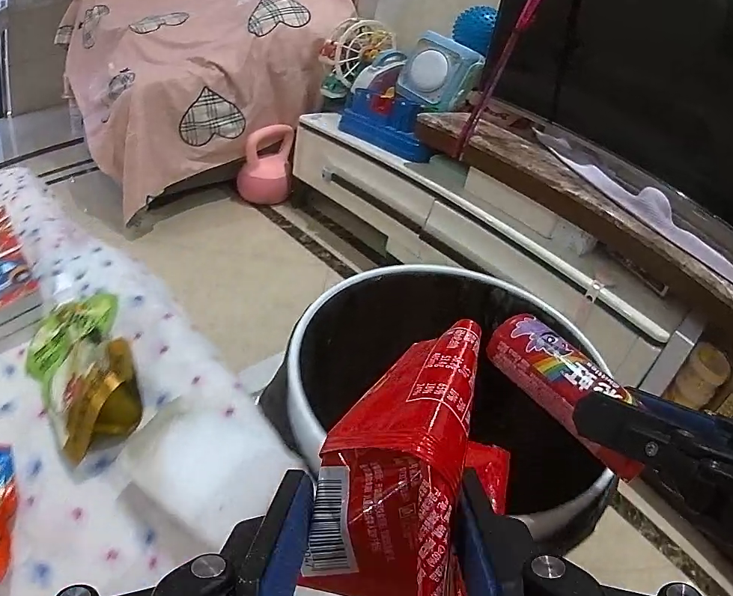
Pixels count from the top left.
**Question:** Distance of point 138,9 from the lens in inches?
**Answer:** 51.0 inches

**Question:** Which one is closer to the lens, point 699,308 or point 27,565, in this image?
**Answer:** point 27,565

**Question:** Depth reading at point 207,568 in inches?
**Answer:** 2.8 inches

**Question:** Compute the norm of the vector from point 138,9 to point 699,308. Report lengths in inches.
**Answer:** 74.1 inches

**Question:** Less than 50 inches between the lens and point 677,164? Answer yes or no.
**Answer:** yes

